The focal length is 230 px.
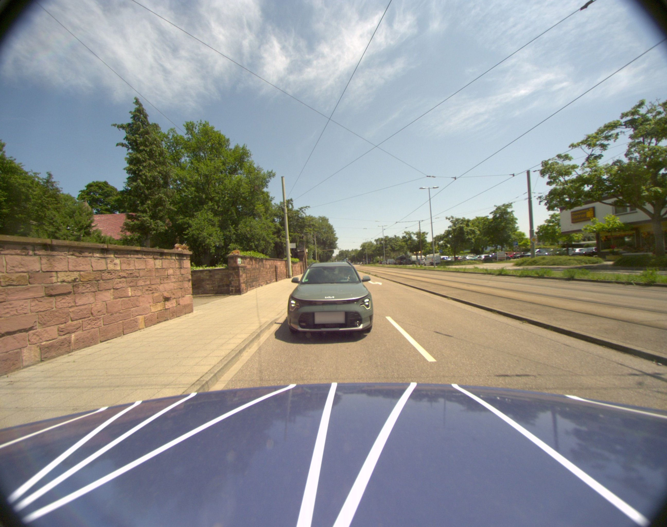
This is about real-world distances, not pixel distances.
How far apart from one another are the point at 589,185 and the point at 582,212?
1389cm

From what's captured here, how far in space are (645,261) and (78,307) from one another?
92.9ft

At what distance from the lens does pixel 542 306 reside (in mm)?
7196

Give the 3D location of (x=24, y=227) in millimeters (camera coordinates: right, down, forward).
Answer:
(-31404, -3942, 23726)

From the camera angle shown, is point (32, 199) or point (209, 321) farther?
point (32, 199)

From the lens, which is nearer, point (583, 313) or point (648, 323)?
point (648, 323)

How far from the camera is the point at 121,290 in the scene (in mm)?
5084

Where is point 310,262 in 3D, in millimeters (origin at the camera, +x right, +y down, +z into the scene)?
(-4606, -728, 43833)

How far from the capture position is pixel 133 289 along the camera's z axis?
5431 millimetres

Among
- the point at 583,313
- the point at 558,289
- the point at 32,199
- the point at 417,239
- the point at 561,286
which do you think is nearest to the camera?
the point at 583,313

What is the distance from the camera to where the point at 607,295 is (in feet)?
26.7

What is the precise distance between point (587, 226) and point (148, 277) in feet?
113

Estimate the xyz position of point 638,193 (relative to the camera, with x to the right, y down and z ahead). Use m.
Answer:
(20.32, -4.85, 15.70)

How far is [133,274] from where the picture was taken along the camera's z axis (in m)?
5.45

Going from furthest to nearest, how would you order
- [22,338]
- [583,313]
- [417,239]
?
[417,239]
[583,313]
[22,338]

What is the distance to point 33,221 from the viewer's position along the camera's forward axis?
2620 cm

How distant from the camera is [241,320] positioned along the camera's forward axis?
22.8 feet

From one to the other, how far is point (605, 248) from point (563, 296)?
2960cm

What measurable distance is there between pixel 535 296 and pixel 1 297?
526 inches

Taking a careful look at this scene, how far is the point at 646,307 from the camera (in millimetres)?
6227

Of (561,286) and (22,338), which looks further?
(561,286)

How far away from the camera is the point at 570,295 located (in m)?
8.51

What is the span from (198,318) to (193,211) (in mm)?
21946
